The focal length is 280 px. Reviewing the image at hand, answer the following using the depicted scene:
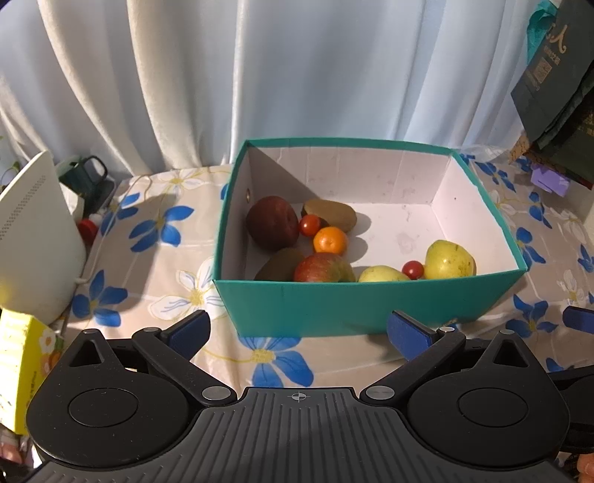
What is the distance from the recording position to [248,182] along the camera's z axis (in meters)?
0.344

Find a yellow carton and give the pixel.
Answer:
(20, 368)

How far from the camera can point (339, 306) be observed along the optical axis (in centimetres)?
21.4

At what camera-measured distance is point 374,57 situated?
0.365 metres

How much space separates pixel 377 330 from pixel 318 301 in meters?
0.098

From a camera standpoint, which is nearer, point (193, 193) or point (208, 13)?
point (208, 13)

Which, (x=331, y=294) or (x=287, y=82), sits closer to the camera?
(x=331, y=294)

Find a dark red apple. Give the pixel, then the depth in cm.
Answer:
(271, 222), 30.2 cm

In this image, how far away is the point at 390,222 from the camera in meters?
0.377

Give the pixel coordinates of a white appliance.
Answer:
(33, 237)

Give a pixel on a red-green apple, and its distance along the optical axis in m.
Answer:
(320, 268), 0.242 m

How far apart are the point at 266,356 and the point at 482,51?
0.601m

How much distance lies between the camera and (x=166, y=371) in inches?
2.67

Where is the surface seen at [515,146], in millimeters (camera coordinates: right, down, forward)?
(419, -189, 385)

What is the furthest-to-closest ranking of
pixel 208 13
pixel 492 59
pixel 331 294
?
pixel 492 59
pixel 208 13
pixel 331 294

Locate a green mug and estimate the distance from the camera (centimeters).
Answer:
(87, 178), 39.0 centimeters

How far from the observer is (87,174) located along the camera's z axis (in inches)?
15.45

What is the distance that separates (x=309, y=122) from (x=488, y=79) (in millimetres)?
386

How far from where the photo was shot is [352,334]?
10.69 inches

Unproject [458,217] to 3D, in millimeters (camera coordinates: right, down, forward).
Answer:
(218, -38, 330)

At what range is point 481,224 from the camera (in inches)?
10.92

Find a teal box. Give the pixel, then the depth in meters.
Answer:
(333, 305), 0.213 meters

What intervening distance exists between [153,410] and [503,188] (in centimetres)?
63.1
